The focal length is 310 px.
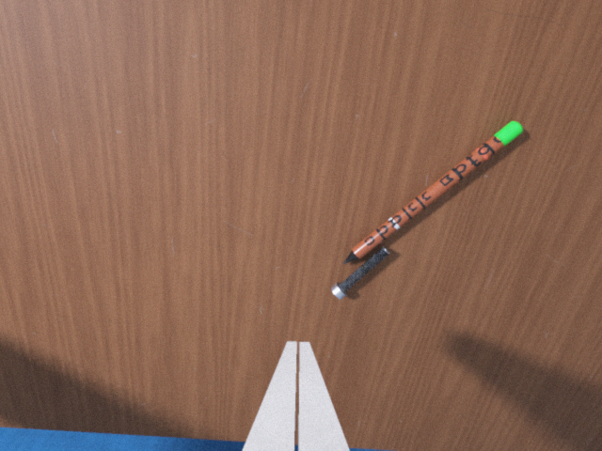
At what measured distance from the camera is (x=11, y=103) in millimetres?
150

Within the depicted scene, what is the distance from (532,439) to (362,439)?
0.447 feet

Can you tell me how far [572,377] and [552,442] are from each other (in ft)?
0.231

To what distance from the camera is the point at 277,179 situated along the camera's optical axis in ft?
0.546

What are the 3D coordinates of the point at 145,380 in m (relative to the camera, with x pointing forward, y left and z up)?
(0.218, 0.108, -0.107)

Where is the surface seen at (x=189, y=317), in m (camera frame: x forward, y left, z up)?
(0.199, 0.070, -0.058)

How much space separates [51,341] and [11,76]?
158mm

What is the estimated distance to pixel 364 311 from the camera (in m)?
0.200

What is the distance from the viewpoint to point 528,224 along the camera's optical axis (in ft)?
0.588

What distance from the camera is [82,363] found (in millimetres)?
211

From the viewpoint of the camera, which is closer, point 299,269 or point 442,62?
point 442,62

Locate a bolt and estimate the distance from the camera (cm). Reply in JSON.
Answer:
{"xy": [358, 273], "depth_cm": 18.2}

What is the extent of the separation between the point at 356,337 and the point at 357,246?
7.0 cm

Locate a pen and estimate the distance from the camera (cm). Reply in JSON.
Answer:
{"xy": [436, 190], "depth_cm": 16.3}

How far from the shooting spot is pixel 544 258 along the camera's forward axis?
0.617 ft

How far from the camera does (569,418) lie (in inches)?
9.53

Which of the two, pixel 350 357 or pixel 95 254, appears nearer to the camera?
pixel 95 254

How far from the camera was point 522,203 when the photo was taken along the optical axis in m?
0.174

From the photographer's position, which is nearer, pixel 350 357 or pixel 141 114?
pixel 141 114
